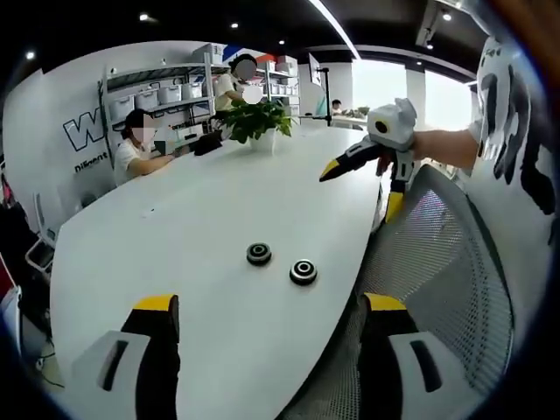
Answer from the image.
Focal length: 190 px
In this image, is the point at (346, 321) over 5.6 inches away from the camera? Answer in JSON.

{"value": true}

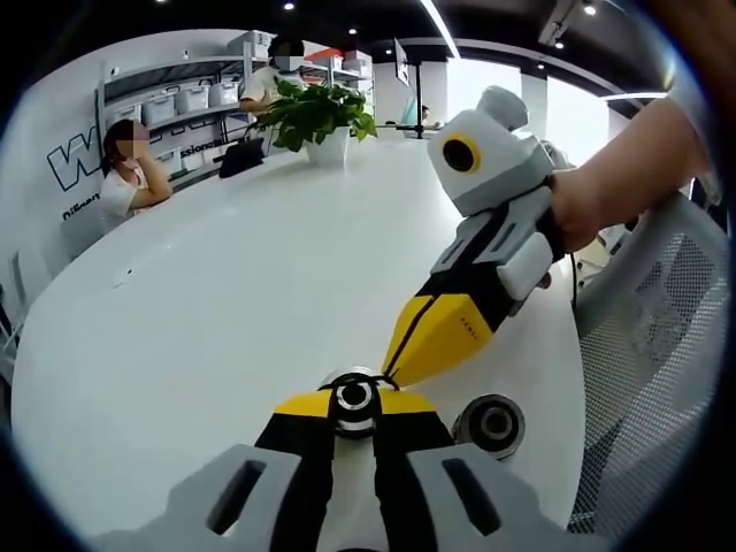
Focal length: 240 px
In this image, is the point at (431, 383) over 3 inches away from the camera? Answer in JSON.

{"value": true}

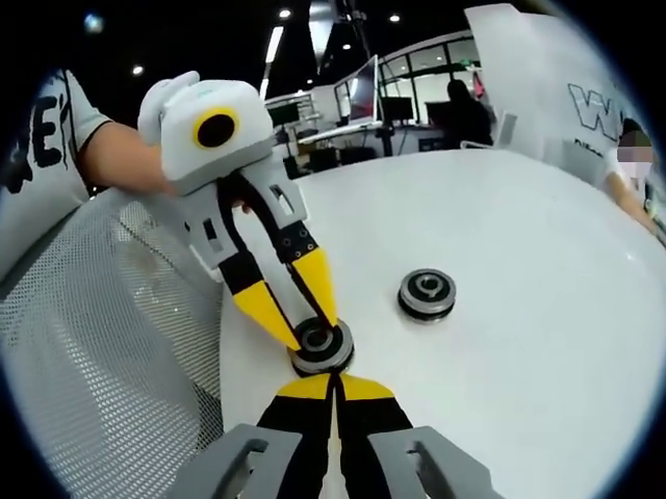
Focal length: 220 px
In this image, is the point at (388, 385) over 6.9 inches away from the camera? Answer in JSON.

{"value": false}

